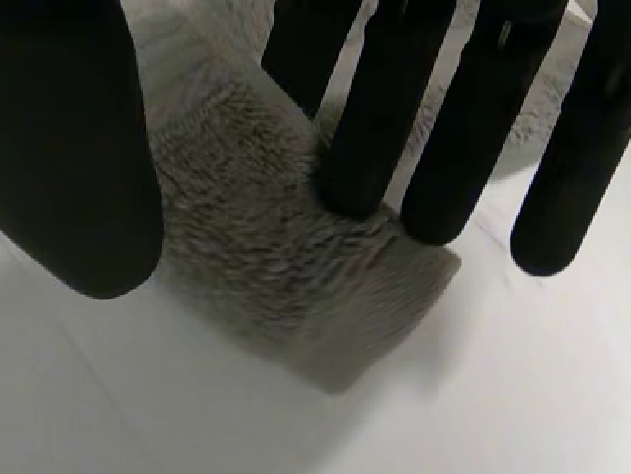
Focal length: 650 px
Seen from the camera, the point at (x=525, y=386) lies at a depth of twenty centimetres.
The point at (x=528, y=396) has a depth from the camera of twenty centimetres.
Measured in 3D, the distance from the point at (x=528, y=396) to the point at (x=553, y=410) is one centimetre.
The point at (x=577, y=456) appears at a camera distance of twenty centimetres.
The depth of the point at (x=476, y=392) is nineteen centimetres.
